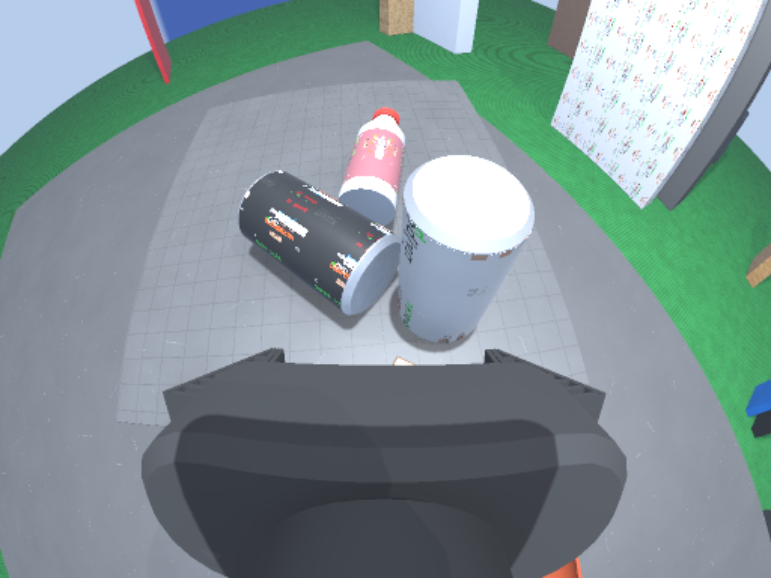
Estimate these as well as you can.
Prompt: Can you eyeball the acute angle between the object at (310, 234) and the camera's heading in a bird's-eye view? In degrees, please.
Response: 52

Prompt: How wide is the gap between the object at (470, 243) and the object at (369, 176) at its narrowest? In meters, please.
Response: 0.05

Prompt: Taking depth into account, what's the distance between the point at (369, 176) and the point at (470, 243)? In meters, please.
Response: 0.15

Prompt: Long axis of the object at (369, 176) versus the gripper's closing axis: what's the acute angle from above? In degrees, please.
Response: 83

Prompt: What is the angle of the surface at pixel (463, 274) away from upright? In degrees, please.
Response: 0

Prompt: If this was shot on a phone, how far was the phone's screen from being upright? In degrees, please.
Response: 61

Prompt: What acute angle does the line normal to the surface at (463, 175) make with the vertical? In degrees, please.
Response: 0

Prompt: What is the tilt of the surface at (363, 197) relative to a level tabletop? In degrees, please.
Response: 90

